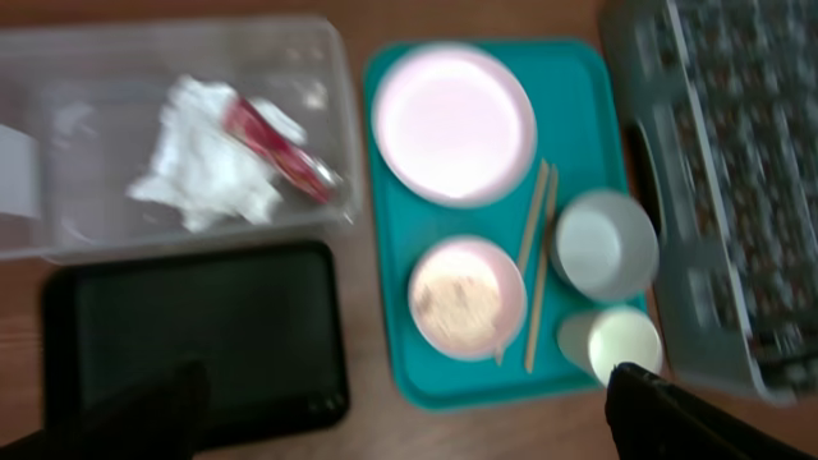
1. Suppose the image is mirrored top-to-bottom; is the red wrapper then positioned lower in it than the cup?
yes
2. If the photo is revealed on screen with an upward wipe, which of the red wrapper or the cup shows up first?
the cup
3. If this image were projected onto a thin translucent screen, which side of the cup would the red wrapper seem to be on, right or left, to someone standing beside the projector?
left
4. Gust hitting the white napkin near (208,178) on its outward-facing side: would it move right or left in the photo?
right
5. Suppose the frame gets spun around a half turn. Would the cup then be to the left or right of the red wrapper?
left
